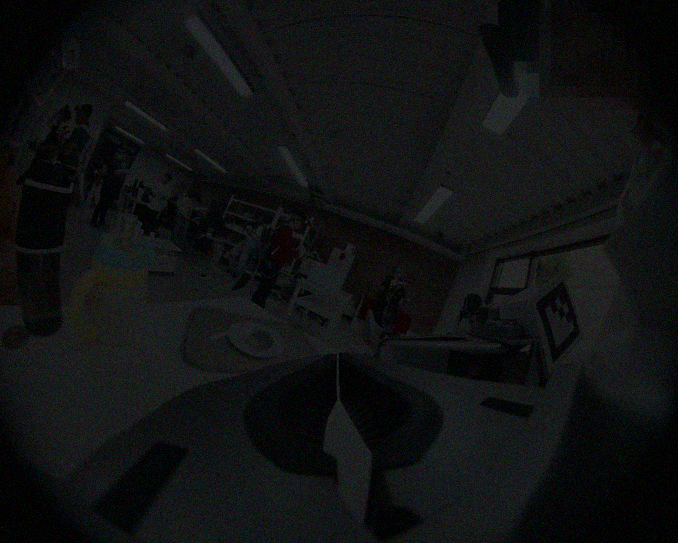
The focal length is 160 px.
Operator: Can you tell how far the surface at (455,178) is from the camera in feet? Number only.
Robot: 5.9
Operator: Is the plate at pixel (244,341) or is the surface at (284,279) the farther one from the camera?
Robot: surface at (284,279)
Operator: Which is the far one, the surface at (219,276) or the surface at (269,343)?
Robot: surface at (219,276)
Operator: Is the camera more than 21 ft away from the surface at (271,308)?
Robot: no
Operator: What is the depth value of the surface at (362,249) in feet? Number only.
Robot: 13.5
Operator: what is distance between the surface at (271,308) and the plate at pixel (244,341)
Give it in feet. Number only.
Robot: 8.2
